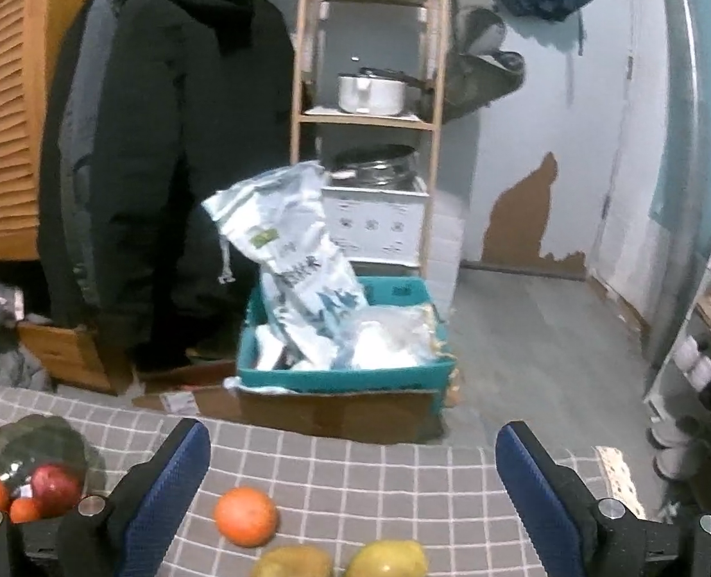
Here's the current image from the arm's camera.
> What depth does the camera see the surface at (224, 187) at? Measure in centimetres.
About 65.4 cm.
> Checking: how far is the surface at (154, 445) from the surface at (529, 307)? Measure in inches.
About 57.4 in.
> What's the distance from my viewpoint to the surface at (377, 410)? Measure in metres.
About 0.649 m.
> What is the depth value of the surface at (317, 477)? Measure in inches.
About 16.2 in.
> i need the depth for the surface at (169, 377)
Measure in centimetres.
About 87.4 cm.
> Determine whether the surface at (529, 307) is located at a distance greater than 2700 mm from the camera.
No.
